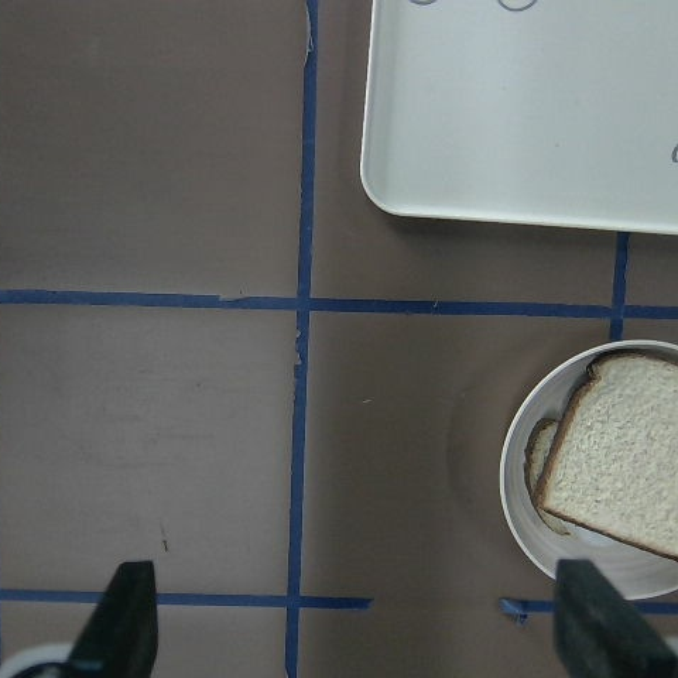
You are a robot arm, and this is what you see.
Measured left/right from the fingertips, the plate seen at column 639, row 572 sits 9.8 in to the right.
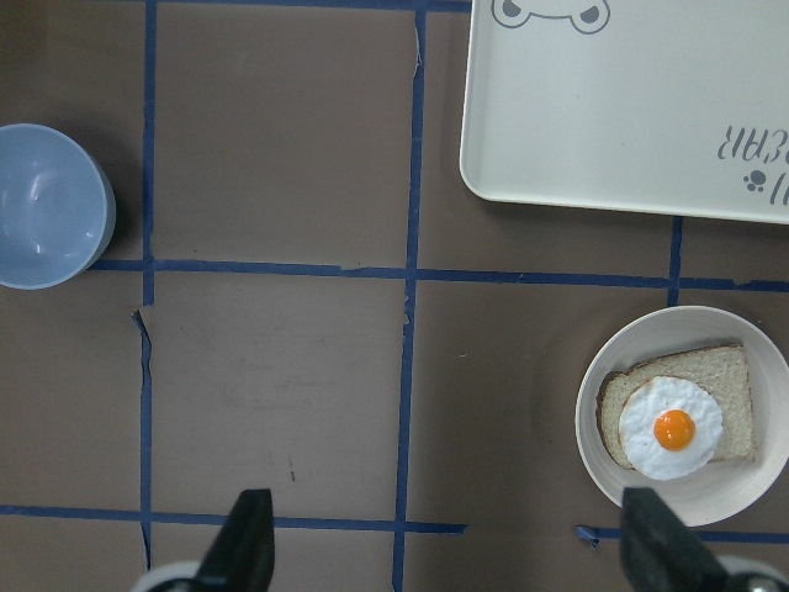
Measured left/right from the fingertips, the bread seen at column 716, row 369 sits 10.6 in to the right.
